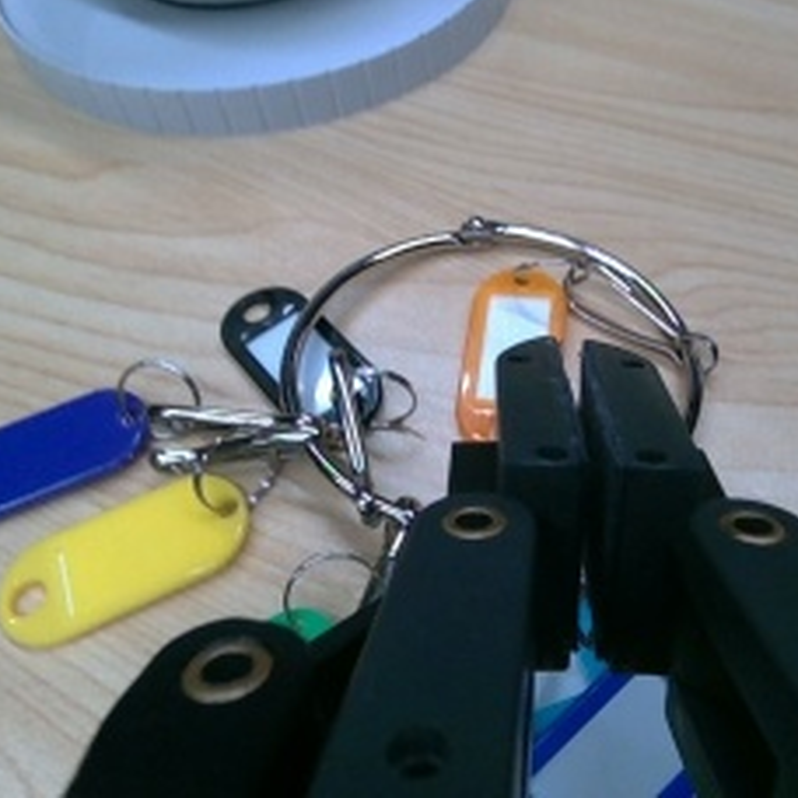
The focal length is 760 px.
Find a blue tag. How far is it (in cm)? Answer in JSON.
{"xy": [57, 449], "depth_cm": 15.6}
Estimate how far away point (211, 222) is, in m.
0.197
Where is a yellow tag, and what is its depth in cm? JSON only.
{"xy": [127, 558], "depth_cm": 14.3}
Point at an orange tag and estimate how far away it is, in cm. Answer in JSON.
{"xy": [519, 306], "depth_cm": 17.5}
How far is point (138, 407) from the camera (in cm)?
16.3
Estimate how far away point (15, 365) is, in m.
0.173
